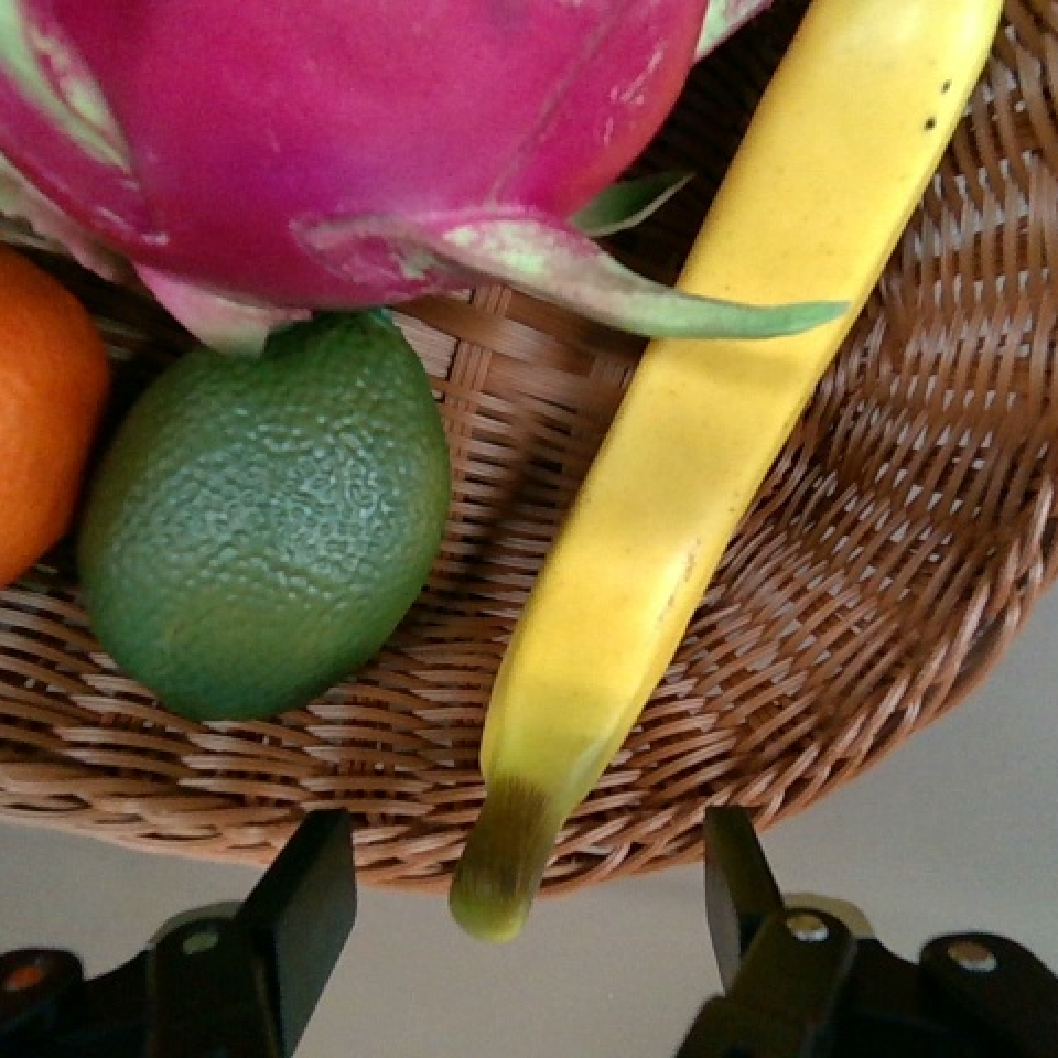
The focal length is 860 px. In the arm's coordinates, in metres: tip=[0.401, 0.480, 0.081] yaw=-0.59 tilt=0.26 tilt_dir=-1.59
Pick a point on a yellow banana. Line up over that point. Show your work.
Yellow banana: pixel (735, 419)
Going straight down, the gripper lands at: (528, 843)
Offset right in the image ≈ 0.046 m
Offset up in the image ≈ 0.075 m
Image right, in the arm's axes = (cos(yaw), sin(yaw)) = (cos(-0.59), sin(-0.59)) = (0.831, -0.556)
Image up, in the arm's axes = (-sin(yaw), cos(yaw)) = (0.556, 0.831)
Move = offset right * image right + offset up * image up = 0.046 * (0.831, -0.556) + 0.075 * (0.556, 0.831) = (0.080, 0.037) m
Goal = tip + move = (0.401, 0.480) + (0.080, 0.037) = (0.481, 0.517) m
Distance to move = sqrt(0.080^2 + 0.037^2) = 0.088 m
Already lined up (within 0.02 m)? 0.088 >= 0.02, so no
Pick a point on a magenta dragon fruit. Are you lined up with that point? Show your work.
Magenta dragon fruit: pixel (316, 133)
Going straight down, the gripper lands at: (528, 843)
Offset right in the image ≈ -0.021 m
Offset up in the image ≈ 0.122 m
Image right, in the arm's axes = (cos(yaw), sin(yaw)) = (cos(-0.59), sin(-0.59)) = (0.831, -0.556)
Image up, in the arm's axes = (-sin(yaw), cos(yaw)) = (0.556, 0.831)
Move = offset right * image right + offset up * image up = -0.021 * (0.831, -0.556) + 0.122 * (0.556, 0.831) = (0.050, 0.113) m
Goal = tip + move = (0.401, 0.480) + (0.050, 0.113) = (0.451, 0.593) m
Distance to move = sqrt(0.050^2 + 0.113^2) = 0.124 m
Lined up (within 0.02 m)? 0.124 >= 0.02, so no
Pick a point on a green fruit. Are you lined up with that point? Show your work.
Green fruit: pixel (263, 552)
Going straight down, the gripper lands at: (528, 843)
Offset right in the image ≈ -0.043 m
Offset up in the image ≈ 0.059 m
Image right, in the arm's axes = (cos(yaw), sin(yaw)) = (cos(-0.59), sin(-0.59)) = (0.831, -0.556)
Image up, in the arm's axes = (-sin(yaw), cos(yaw)) = (0.556, 0.831)
Move = offset right * image right + offset up * image up = -0.043 * (0.831, -0.556) + 0.059 * (0.556, 0.831) = (-0.003, 0.073) m
Goal = tip + move = (0.401, 0.480) + (-0.003, 0.073) = (0.398, 0.553) m
Distance to move = sqrt((-0.003)^2 + 0.073^2) = 0.073 m
Lined up (within 0.02 m)? 0.073 >= 0.02, so no
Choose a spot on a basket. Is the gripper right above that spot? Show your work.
Basket: pixel (1021, 444)
Going straight down, the gripper lands at: (528, 843)
Offset right in the image ≈ 0.108 m
Offset up in the image ≈ 0.069 m
Image right, in the arm's axes = (cos(yaw), sin(yaw)) = (cos(-0.59), sin(-0.59)) = (0.831, -0.556)
Image up, in the arm's axes = (-sin(yaw), cos(yaw)) = (0.556, 0.831)
Move = offset right * image right + offset up * image up = 0.108 * (0.831, -0.556) + 0.069 * (0.556, 0.831) = (0.128, -0.003) m
Goal = tip + move = (0.401, 0.480) + (0.128, -0.003) = (0.529, 0.477) m
Distance to move = sqrt(0.128^2 + (-0.003)^2) = 0.128 m
Lined up (within 0.02 m)? 0.128 >= 0.02, so no
